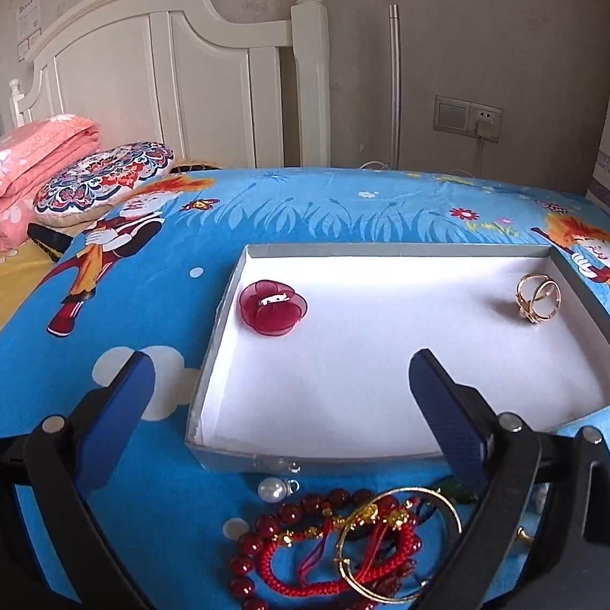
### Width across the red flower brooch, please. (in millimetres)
around 45 mm

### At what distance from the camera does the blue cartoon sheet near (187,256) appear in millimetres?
around 313 mm

